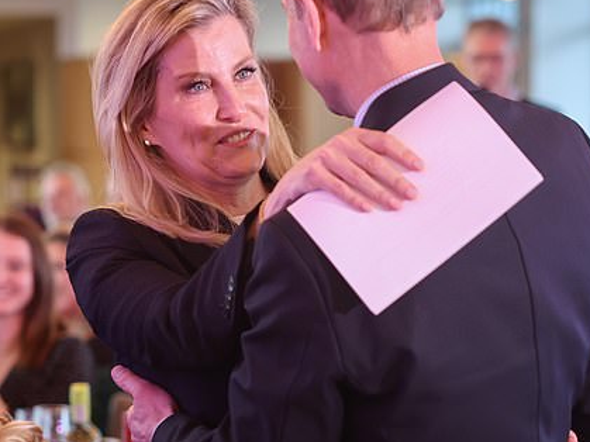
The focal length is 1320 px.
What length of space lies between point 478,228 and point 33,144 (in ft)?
62.2

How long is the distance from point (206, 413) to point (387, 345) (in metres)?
0.35

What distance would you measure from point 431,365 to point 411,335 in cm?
4

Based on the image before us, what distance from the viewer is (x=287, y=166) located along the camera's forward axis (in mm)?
2011

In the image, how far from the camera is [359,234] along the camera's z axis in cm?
139

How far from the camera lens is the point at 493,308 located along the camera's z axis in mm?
1428

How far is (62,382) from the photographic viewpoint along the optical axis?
13.2ft

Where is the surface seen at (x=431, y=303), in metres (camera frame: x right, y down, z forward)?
(0.14, 0.09, 1.40)

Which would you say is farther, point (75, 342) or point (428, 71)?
point (75, 342)

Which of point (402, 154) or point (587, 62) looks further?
point (587, 62)

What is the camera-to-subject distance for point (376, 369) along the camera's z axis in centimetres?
138

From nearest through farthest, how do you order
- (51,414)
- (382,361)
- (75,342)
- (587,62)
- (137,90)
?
1. (382,361)
2. (137,90)
3. (51,414)
4. (75,342)
5. (587,62)

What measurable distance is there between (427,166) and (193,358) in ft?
1.19

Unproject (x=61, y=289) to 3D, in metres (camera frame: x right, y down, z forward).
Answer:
(-0.90, 0.26, 5.12)

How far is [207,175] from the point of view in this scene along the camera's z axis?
6.15 feet

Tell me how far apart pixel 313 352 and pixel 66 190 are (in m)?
6.85

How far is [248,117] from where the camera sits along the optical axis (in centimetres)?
187

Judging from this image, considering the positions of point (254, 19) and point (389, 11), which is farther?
point (254, 19)

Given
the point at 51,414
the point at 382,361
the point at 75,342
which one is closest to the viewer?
the point at 382,361

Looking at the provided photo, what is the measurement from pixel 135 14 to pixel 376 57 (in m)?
0.50

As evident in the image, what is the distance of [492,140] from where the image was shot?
57.4 inches

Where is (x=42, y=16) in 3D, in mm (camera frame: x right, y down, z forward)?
(-3430, -2792, 18066)

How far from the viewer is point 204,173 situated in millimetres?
1875
